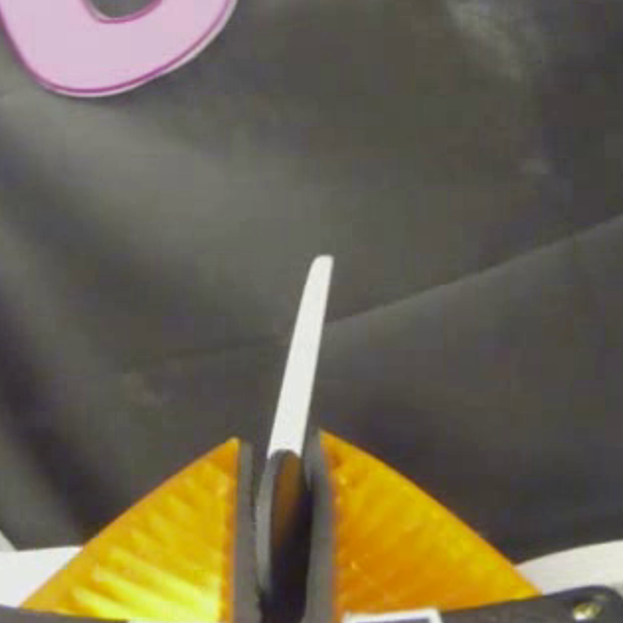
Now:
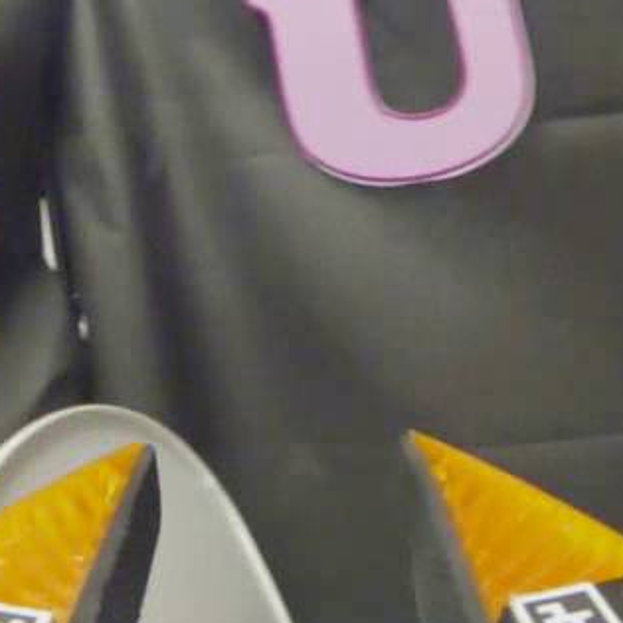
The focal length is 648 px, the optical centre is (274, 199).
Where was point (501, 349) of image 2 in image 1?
[284, 226]
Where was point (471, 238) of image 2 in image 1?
[223, 122]
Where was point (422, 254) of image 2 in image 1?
[175, 151]
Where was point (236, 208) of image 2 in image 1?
out of view
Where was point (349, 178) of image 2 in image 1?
[85, 94]
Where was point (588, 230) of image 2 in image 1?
[334, 87]
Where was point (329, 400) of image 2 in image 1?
[136, 321]
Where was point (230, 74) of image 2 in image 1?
out of view
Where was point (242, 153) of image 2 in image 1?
out of view
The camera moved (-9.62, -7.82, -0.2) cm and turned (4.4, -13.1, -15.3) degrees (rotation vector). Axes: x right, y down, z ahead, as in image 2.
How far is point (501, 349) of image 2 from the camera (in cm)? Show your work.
In image 1: (284, 226)
Lens distortion: too large to triangulate
Estimated depth ~ 63.2 cm
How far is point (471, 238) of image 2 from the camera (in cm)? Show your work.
In image 1: (223, 122)
Lens distortion: too large to triangulate
Estimated depth ~ 65.7 cm
